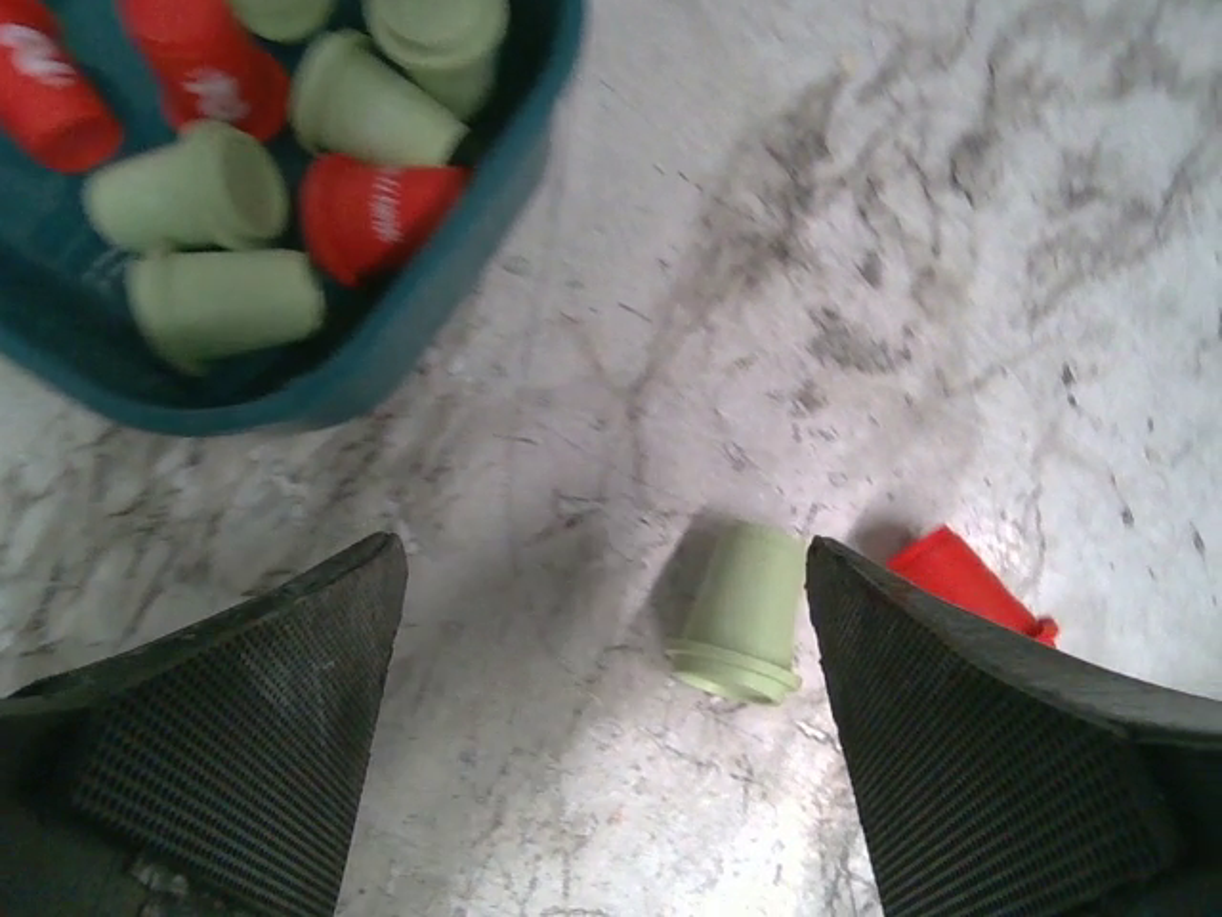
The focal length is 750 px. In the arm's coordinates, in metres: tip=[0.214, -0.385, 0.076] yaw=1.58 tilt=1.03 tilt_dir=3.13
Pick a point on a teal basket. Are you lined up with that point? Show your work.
Teal basket: at (367, 354)
Spot straight below the gripper: (580, 559)
Error right in the image ≈ -0.047 m
Error up in the image ≈ 0.042 m
Image right, in the arm's axes = (cos(yaw), sin(yaw)) = (cos(1.58), sin(1.58)) = (-0.009, 1.000)
Image up, in the arm's axes = (-sin(yaw), cos(yaw)) = (-1.000, -0.009)
Move = error right × image right + error up × image up = -0.047 × (-0.009, 1.000) + 0.042 × (-1.000, -0.009) = (-0.042, -0.047) m
Target = tip + move = (0.214, -0.385) + (-0.042, -0.047) = (0.172, -0.432) m
Distance to move = √((-0.042)² + (-0.047)²) = 0.063 m
Lined up (within 0.02 m)? 0.063 ≥ 0.02, so no
